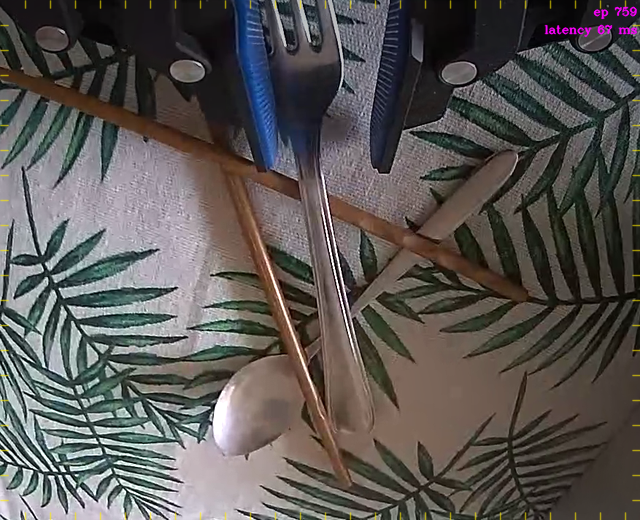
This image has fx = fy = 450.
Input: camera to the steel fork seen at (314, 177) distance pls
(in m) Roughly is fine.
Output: 0.13 meters.
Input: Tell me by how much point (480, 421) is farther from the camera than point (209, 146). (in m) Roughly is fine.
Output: I'd say 0.03 meters.
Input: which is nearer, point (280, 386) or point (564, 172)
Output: Should be point (564, 172).
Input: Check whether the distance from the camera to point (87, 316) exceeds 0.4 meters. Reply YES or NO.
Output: NO
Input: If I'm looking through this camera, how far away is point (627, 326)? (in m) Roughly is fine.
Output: Estimated at 0.15 meters.
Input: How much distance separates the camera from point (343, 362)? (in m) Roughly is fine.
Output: About 0.16 meters from the camera.
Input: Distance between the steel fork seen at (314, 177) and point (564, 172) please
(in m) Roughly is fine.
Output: approx 0.08 meters
